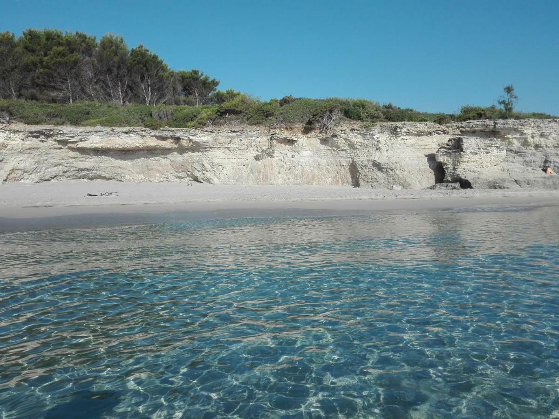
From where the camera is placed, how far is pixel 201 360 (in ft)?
11.6

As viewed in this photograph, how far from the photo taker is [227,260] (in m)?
7.11

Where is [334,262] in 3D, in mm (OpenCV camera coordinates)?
(963, 923, 6875)

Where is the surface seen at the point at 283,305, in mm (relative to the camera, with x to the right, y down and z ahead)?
(55, 1186, 4859)

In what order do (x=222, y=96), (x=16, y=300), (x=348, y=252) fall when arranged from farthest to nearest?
1. (x=222, y=96)
2. (x=348, y=252)
3. (x=16, y=300)

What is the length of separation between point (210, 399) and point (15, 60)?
34.7 m

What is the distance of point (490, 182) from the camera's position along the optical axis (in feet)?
64.2

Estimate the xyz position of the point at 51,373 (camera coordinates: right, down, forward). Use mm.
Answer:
(-1912, 1374, 3297)

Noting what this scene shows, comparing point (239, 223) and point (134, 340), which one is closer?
point (134, 340)

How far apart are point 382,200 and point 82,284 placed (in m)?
13.5

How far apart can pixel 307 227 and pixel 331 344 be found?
272 inches

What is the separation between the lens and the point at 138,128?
67.4ft

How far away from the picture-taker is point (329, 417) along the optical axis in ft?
8.97

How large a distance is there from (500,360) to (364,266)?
3.20 meters

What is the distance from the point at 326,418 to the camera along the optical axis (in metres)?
2.73

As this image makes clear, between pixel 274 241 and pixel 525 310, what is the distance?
5152mm

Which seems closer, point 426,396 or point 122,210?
point 426,396

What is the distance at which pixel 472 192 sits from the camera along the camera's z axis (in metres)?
18.2

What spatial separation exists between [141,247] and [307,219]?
5.63 m

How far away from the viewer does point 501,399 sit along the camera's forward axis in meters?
2.89

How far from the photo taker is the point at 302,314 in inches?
180

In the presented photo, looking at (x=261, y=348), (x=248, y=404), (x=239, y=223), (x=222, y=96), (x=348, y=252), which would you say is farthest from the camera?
(x=222, y=96)

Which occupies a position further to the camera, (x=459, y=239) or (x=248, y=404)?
(x=459, y=239)
